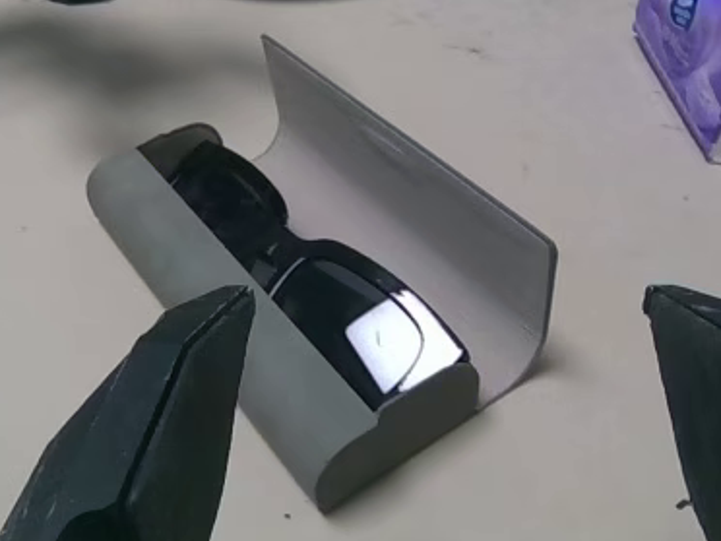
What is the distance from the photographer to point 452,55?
0.39 metres

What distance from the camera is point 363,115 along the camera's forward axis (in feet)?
0.92

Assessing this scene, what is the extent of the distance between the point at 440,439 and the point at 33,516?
15.4cm

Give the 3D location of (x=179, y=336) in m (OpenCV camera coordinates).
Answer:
(-0.024, 0.009, 0.104)

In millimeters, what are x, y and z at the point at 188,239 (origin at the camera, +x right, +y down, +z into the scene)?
(-55, -10, 247)

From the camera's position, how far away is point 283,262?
0.23 metres

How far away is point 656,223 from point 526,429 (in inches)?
4.57

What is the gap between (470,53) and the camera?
39.1cm

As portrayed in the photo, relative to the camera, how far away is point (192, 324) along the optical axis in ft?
0.35

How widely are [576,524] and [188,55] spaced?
11.28 inches

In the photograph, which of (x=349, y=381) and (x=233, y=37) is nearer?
(x=349, y=381)

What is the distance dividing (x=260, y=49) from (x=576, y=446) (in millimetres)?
259

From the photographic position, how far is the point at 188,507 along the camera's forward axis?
0.312 feet

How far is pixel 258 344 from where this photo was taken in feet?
0.70

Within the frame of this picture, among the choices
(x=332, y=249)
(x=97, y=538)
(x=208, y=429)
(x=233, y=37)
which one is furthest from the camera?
(x=233, y=37)

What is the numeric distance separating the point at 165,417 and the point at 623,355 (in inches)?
7.37

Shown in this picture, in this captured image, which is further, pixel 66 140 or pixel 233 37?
pixel 233 37

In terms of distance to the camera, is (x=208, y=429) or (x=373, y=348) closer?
(x=208, y=429)

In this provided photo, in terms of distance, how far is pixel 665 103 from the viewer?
1.182ft

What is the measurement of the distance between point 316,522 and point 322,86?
16.7 cm

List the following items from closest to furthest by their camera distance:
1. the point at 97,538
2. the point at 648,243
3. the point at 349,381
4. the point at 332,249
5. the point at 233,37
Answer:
1. the point at 97,538
2. the point at 349,381
3. the point at 332,249
4. the point at 648,243
5. the point at 233,37

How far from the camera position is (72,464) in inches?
3.24

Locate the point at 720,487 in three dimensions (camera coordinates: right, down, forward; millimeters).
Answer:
(45, 27, 97)
